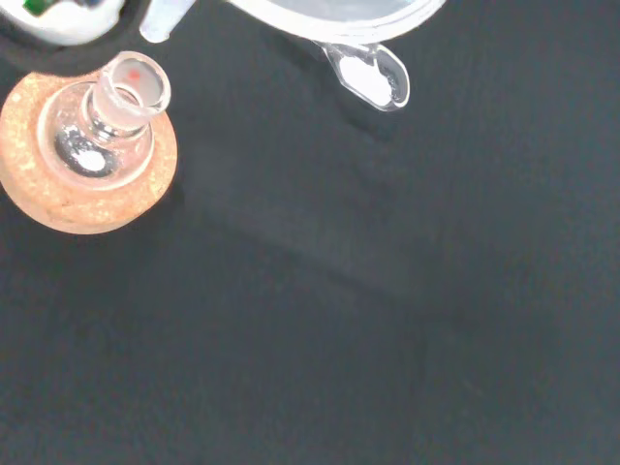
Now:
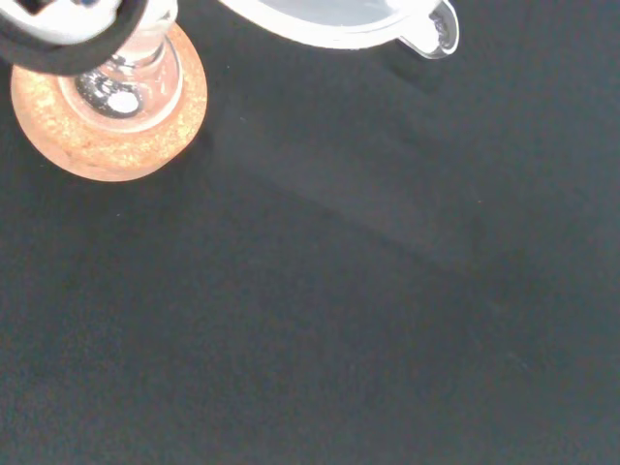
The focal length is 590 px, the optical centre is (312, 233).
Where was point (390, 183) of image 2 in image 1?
[350, 226]
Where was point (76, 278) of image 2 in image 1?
[54, 326]
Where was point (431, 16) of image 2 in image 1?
[384, 73]
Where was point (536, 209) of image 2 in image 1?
[486, 245]
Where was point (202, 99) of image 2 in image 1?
[173, 157]
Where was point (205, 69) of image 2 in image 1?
[175, 129]
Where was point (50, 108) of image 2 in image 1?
[31, 171]
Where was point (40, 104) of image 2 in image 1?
[21, 167]
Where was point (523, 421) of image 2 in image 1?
[480, 446]
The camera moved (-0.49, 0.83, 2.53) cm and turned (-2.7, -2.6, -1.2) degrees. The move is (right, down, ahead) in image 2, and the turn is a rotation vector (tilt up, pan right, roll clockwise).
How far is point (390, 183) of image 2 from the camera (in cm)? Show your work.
Same point in image 1: (350, 226)
Lens distortion: small
Corrected for the turn = (350, 226) rotated by (2.7, 2.6, 1.2) degrees = (378, 199)
Parallax in y = 199 - 183 = 16 px
Pixels from centre = 199 - 233 = -34 px
Depth = (focal length · move down - pixels from centre · move ahead) / parallax = (590 · 0.83 - (-34) · 2.53) / 16 = (489.7 - (-86.02)) / 16 = 575.72 / 16 = 36.0 cm
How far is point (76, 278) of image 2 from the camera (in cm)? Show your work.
Same point in image 1: (54, 326)
Lens distortion: small
Corrected for the turn = (54, 326) rotated by (2.7, 2.6, 1.2) degrees = (85, 291)
Parallax in y = 291 - 278 = 13 px
Pixels from centre = 291 - 233 = 58 px
Depth = (focal length · move down - pixels from centre · move ahead) / parallax = (590 · 0.83 - 58 · 2.53) / 13 = (489.7 - 146.74) / 13 = 342.96 / 13 = 26.4 cm
